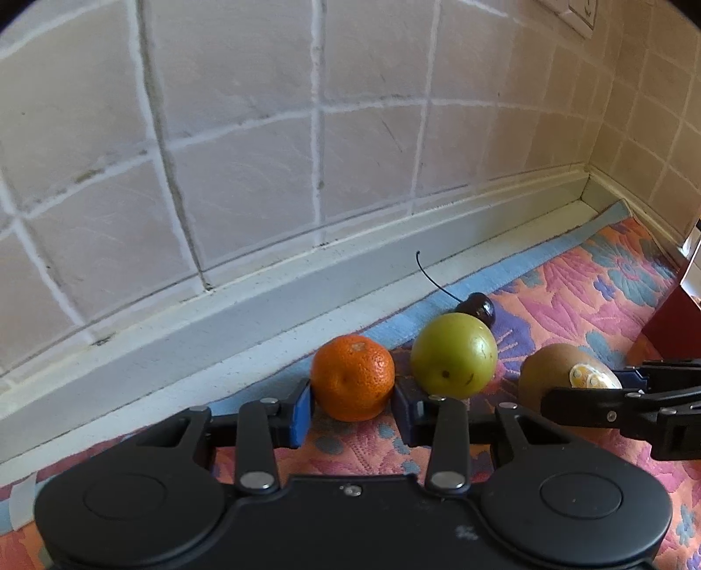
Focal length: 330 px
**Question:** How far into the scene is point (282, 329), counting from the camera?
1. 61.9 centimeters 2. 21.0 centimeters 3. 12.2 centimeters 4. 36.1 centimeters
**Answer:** 2

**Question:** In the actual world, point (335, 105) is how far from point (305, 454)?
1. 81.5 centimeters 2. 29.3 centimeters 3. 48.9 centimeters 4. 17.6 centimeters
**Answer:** 4

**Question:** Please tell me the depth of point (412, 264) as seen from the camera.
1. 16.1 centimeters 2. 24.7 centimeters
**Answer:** 2

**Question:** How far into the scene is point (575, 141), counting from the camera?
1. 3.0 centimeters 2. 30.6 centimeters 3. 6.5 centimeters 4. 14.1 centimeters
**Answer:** 2

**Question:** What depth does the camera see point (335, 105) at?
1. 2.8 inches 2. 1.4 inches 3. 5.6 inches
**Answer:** 3

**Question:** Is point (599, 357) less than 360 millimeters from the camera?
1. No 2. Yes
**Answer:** 2

